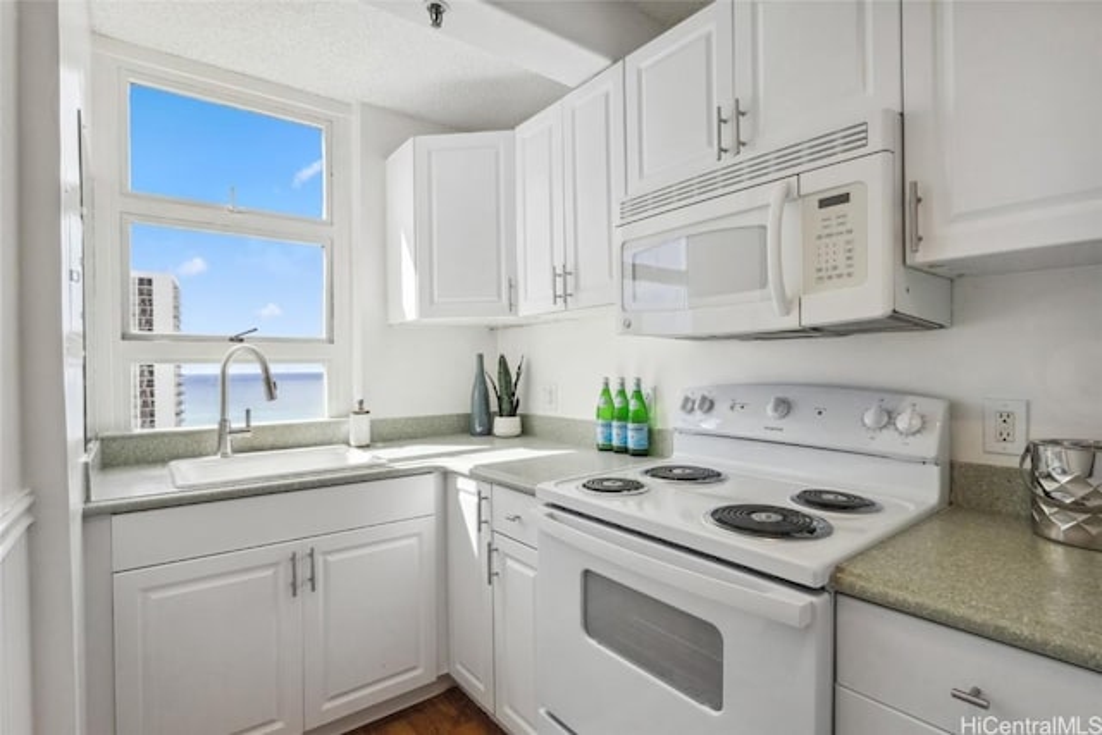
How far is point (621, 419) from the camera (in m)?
2.088
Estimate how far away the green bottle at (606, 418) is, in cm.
213.9
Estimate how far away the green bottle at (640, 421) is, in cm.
202.3
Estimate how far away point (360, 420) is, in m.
2.383
